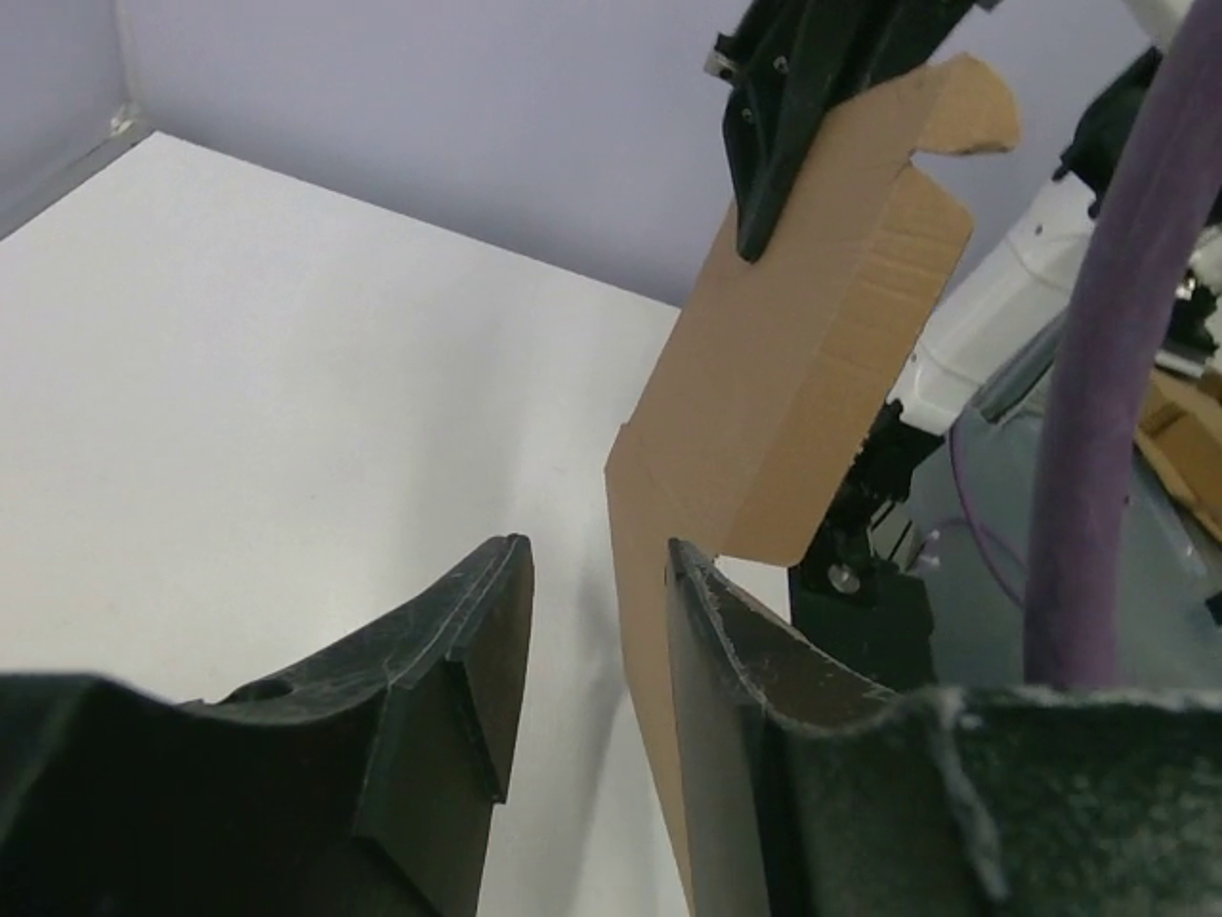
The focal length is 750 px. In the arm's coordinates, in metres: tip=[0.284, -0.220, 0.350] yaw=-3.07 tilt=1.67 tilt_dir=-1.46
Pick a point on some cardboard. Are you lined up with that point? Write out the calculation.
Cardboard: pixel (802, 383)
Where the gripper would land, going straight down: below the image
Error right in the image ≈ 0.061 m
Error up in the image ≈ 0.078 m
Image right, in the arm's axes = (cos(yaw), sin(yaw)) = (cos(-3.07), sin(-3.07)) = (-0.997, -0.072)
Image up, in the arm's axes = (-sin(yaw), cos(yaw)) = (0.072, -0.997)
Move = error right × image right + error up × image up = 0.061 × (-0.997, -0.072) + 0.078 × (0.072, -0.997) = (-0.055, -0.082) m
Goal = tip + move = (0.284, -0.220) + (-0.055, -0.082) = (0.229, -0.302) m
Distance to move = √((-0.055)² + (-0.082)²) = 0.099 m
Lined up (within 0.02 m)? 0.099 ≥ 0.02, so no
